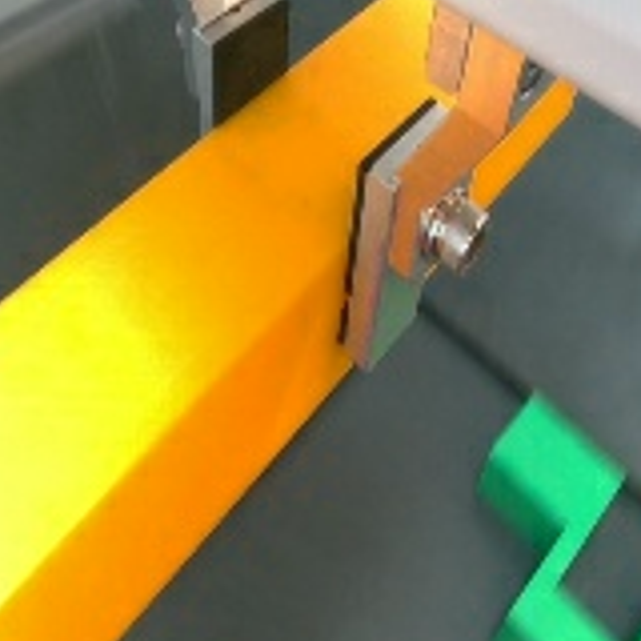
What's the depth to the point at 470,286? I'd estimate 43.8 centimeters.
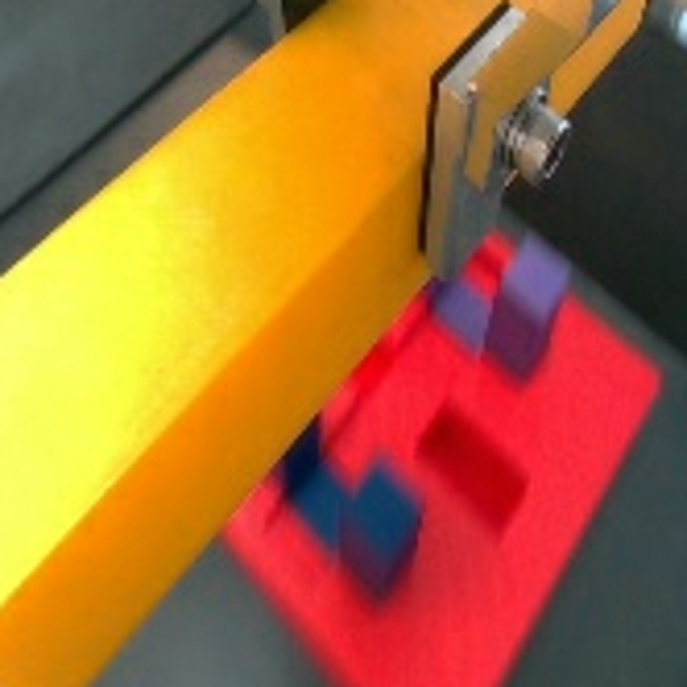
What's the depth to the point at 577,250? I'd estimate 48.6 centimeters.
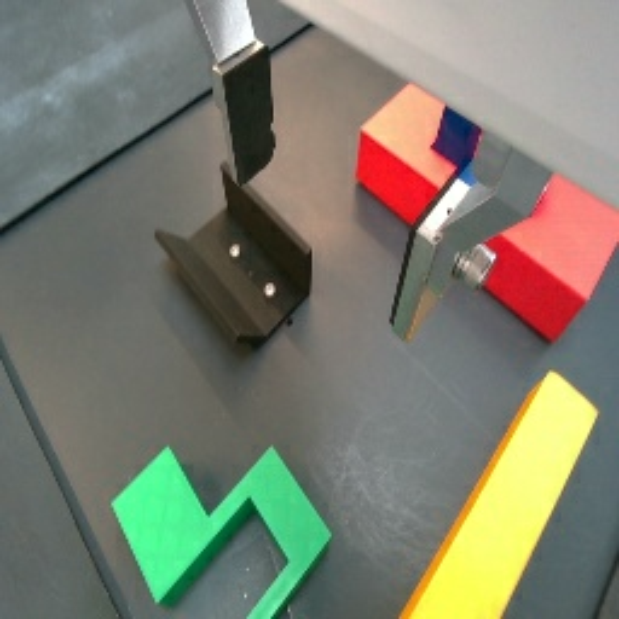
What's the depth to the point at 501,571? I'd estimate 22.7 centimeters.
